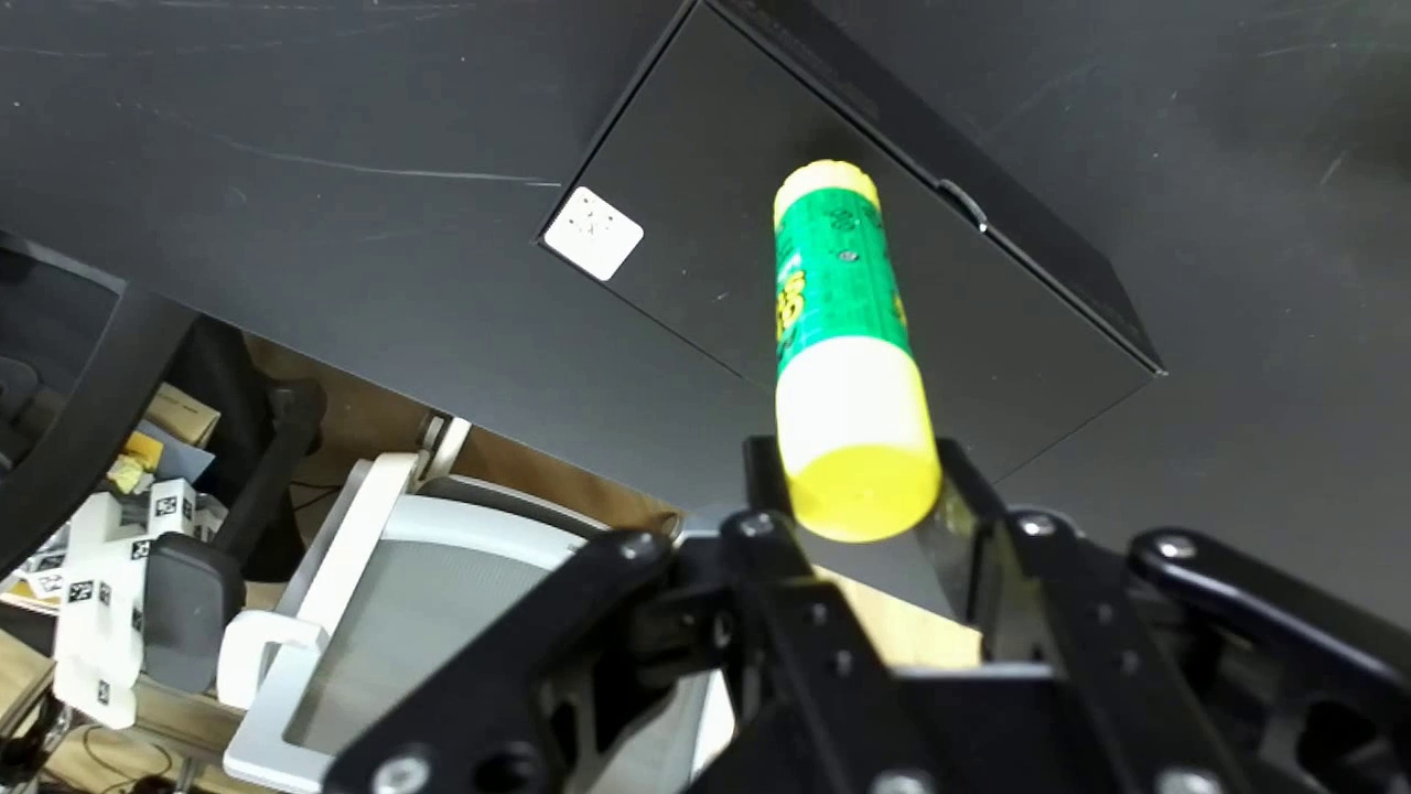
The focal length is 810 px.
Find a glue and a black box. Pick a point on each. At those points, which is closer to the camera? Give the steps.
Glue: at (843, 274), depth ≈ 18.6 cm
Black box: at (682, 211), depth ≈ 25.7 cm
Compare the depths: 18.6 < 25.7
Answer: glue
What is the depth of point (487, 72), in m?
0.315
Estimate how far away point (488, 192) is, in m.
0.349
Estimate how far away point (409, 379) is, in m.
0.424
